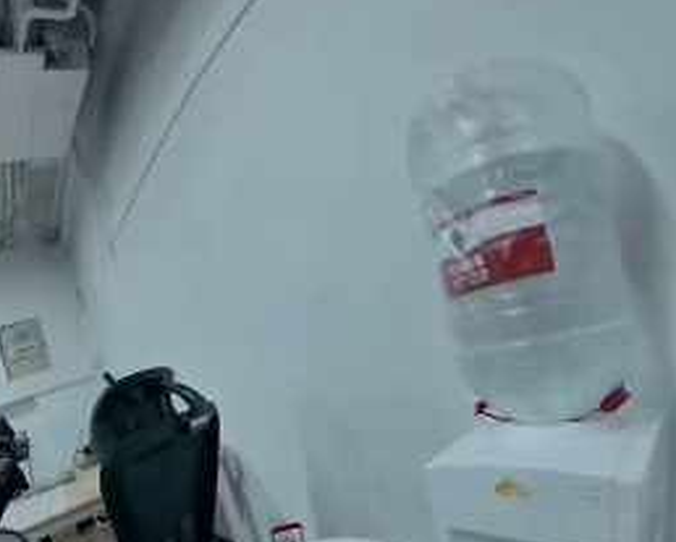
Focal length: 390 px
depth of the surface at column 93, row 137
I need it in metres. 2.665
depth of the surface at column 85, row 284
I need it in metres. 3.303
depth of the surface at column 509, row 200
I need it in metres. 0.468
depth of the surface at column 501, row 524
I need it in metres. 0.402
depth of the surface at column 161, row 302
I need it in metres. 1.963
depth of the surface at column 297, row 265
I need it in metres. 1.167
